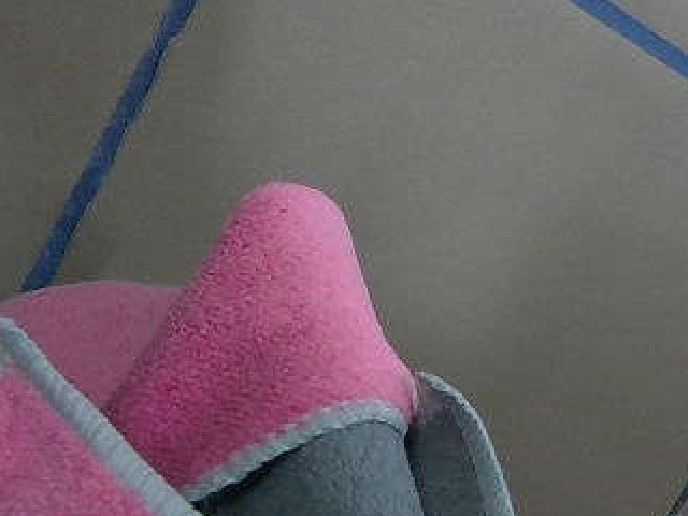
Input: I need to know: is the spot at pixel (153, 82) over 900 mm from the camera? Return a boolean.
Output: False
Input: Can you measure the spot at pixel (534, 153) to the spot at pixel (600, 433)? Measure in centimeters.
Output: About 17.8 cm.
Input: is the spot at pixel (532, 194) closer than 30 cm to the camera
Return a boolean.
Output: False
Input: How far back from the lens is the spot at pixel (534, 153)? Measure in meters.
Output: About 0.474 m.
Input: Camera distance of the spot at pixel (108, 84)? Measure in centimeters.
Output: About 40.8 cm.
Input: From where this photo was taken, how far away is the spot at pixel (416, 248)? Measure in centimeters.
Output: About 47.6 cm.
